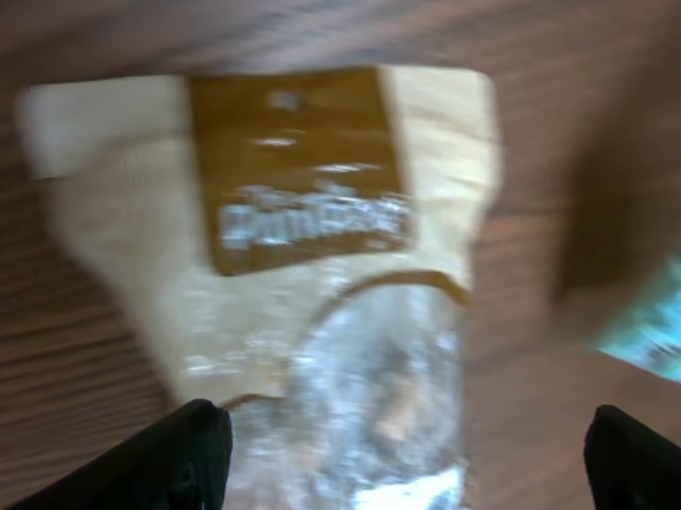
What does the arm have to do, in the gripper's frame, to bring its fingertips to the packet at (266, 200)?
0.042 meters left; 0.024 meters up; 0.072 meters forward
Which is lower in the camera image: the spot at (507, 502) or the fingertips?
the spot at (507, 502)
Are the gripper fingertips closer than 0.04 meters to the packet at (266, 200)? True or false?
false
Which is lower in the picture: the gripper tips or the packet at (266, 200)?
the gripper tips
